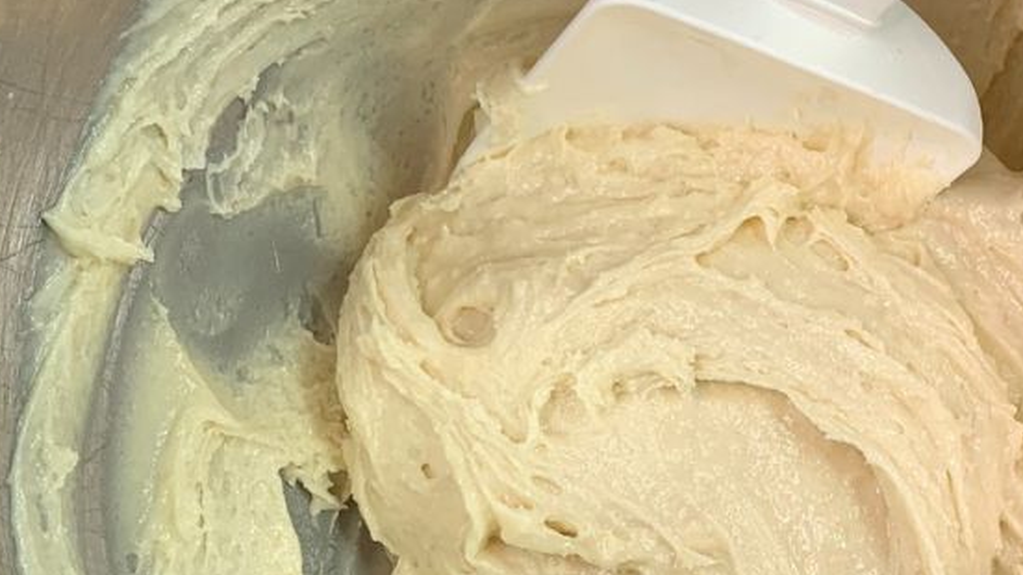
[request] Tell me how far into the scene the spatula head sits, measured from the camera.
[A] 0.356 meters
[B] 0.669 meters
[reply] [A] 0.356 meters
